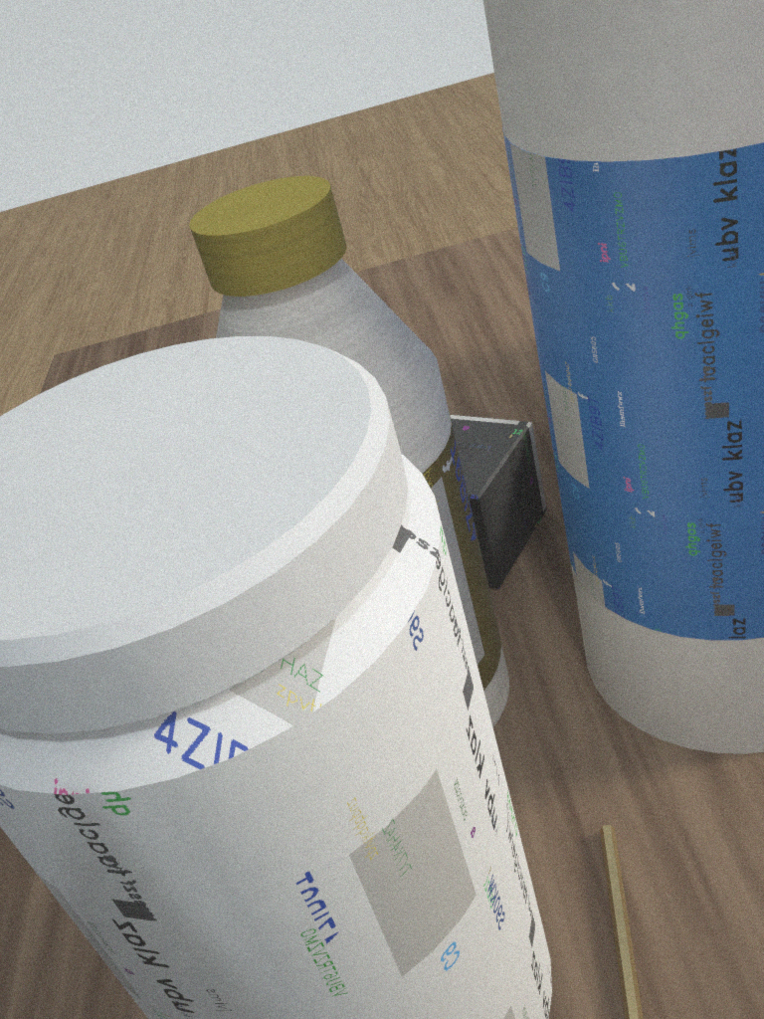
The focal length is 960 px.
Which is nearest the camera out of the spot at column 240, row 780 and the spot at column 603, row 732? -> The spot at column 240, row 780.
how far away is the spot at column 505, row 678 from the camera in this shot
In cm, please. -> 26.9 cm.
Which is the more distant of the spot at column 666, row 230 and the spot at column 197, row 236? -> The spot at column 197, row 236.
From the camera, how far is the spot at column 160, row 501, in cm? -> 11.8 cm.
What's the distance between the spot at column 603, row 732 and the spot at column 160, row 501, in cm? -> 17.1 cm.
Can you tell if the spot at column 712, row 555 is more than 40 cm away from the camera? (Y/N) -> N.
